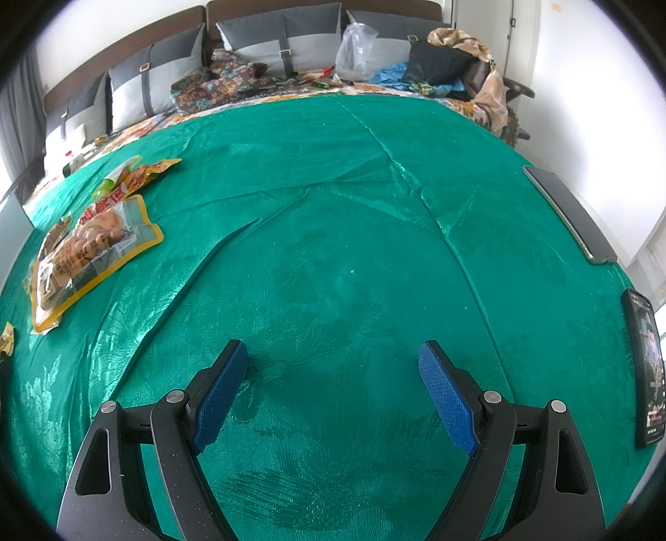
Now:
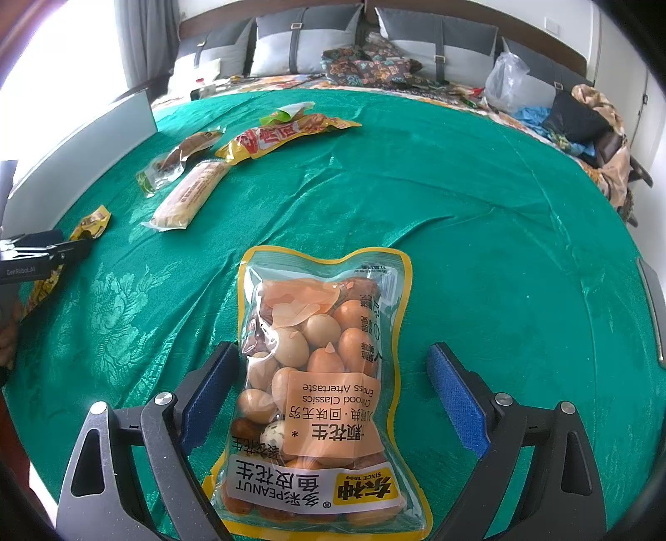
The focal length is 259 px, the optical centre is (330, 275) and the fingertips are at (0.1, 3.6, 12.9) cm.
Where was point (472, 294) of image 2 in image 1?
[277, 296]
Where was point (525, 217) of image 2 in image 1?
[351, 182]
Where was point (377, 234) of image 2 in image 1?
[182, 272]
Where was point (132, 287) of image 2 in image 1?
[41, 389]
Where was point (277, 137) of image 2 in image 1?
[111, 205]
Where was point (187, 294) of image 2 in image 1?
[69, 382]
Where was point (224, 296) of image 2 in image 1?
[89, 375]
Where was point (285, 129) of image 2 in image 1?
[116, 194]
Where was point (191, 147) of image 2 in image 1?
[52, 243]
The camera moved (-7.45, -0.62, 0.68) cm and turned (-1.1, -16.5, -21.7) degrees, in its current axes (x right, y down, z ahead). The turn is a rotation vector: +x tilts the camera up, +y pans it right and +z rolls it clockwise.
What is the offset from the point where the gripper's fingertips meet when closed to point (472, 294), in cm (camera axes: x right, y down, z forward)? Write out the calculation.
Match in image 1: (277, 296)
Lens distortion: too large to triangulate
Depth ≈ 13.5 cm
Right of the camera ≈ 8.3 cm
Down from the camera ≈ 1.1 cm
Offset = (right, down, depth) - fingertips = (8.3, 1.1, 13.5) - (0.1, 3.6, 12.9) = (8.2, -2.5, 0.6) cm
Between the fingers? no
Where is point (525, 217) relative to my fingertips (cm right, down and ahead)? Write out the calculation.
Match in image 1: (351, 182)
Lens distortion: too large to triangulate
Depth ≈ 18.2 cm
Right of the camera ≈ 17.9 cm
Down from the camera ≈ -5.4 cm
Offset = (right, down, depth) - fingertips = (17.9, -5.4, 18.2) - (0.1, 3.6, 12.9) = (17.8, -9.0, 5.3) cm
Between the fingers? no
